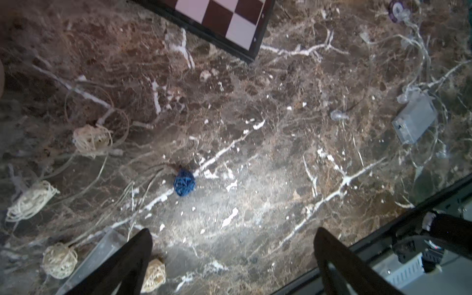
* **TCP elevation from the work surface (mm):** 142
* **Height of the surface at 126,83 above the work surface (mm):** 0
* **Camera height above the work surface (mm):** 233
